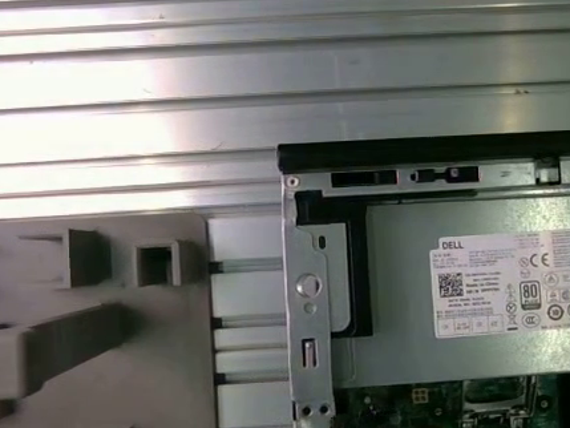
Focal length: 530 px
The ribbed table @ (296, 40) appears at a camera distance of 39.2 cm.
Measured point to point, the ribbed table @ (296, 40) and the point at (468, 303) are 25.0 cm apart.
The distance from the point at (113, 311) to the point at (295, 310) is 20.6 cm.
